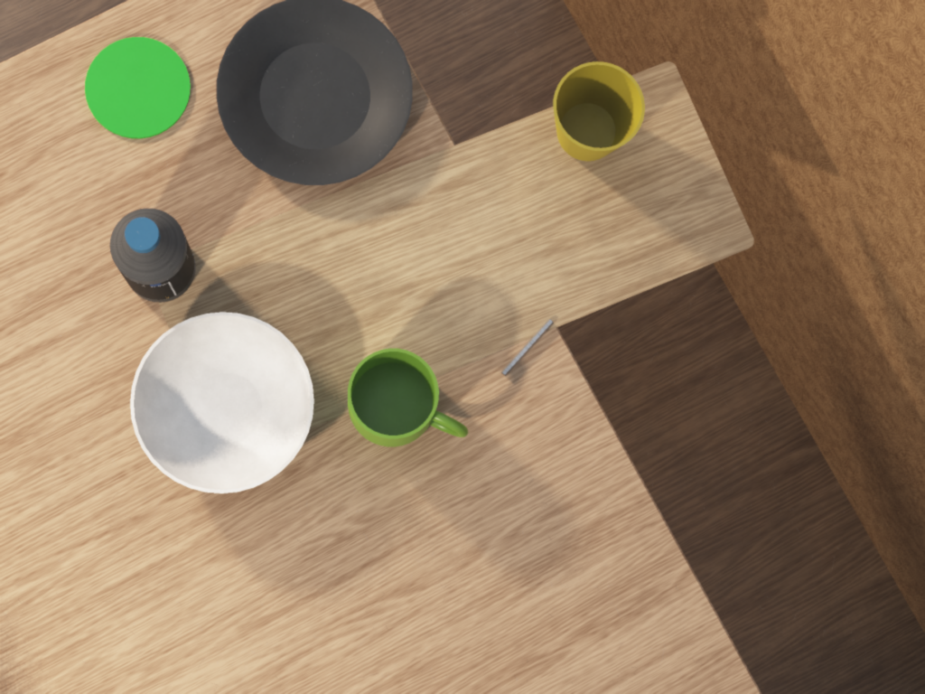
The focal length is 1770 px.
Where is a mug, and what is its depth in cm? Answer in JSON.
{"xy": [397, 398], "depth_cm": 171.0}
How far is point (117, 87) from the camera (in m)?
1.74
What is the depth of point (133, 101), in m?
1.74
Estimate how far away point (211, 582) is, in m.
1.68
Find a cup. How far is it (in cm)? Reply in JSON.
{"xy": [597, 110], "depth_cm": 176.7}
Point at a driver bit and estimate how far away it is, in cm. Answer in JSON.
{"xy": [527, 347], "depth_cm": 172.4}
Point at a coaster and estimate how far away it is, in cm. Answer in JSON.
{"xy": [137, 88], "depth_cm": 174.2}
